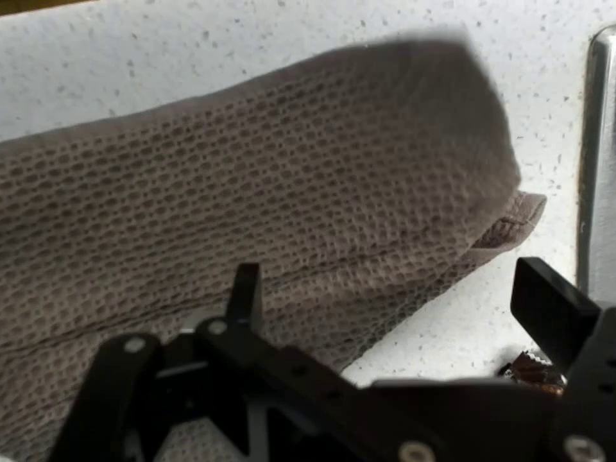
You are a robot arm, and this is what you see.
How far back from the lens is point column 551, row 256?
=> 235 mm
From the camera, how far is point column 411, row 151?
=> 187 mm
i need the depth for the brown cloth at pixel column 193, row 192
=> 180 mm
